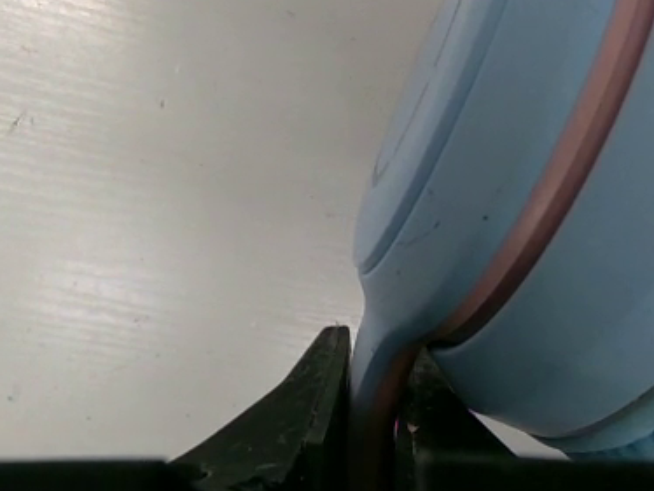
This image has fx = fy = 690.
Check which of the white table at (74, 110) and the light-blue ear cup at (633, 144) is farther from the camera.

the white table

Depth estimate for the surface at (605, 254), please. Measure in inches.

roughly 3.3 in

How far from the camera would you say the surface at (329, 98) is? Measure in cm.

roughly 27.7 cm

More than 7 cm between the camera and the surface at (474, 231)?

yes

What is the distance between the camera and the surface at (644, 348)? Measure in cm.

roughly 8.5 cm

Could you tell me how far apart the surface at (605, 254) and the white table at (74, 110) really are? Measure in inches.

roughly 8.7 in

